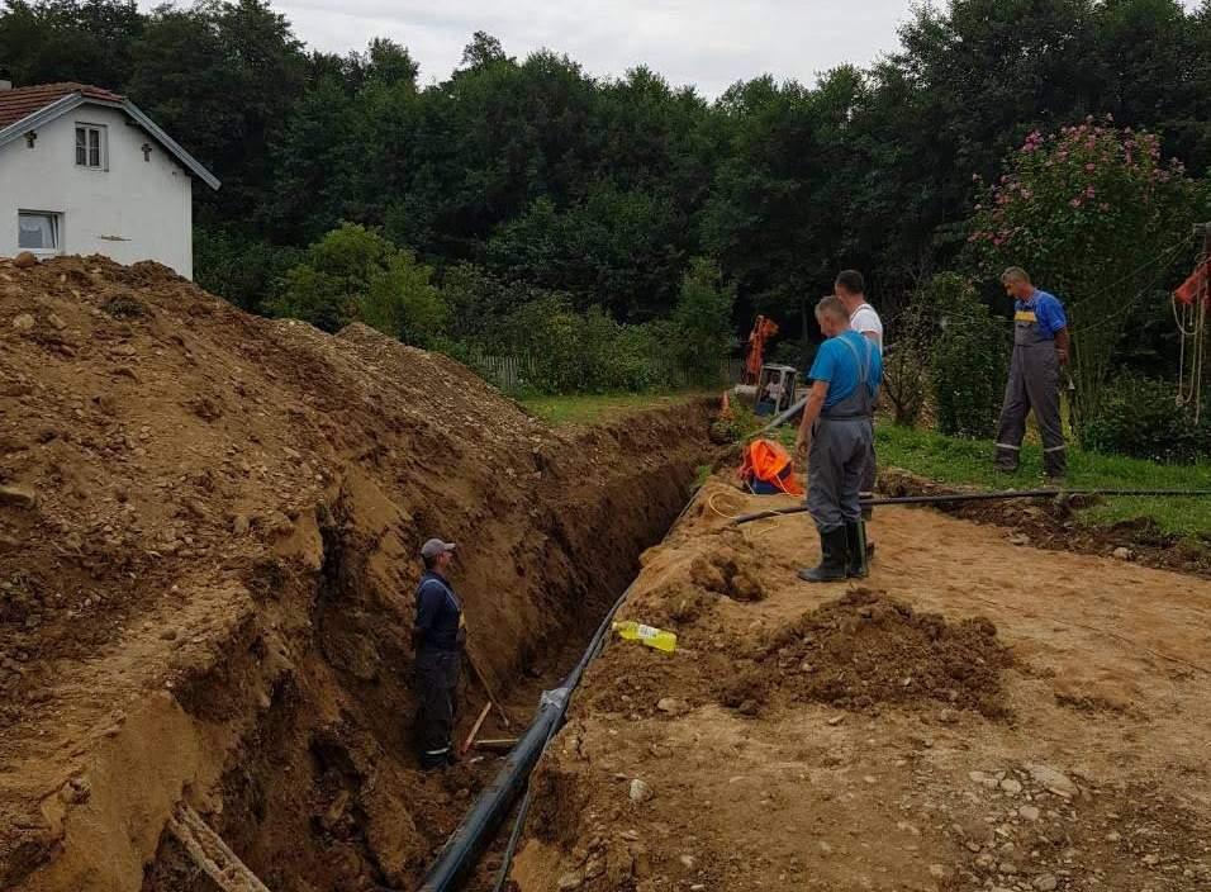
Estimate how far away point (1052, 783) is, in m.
4.422
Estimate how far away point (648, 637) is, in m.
6.234
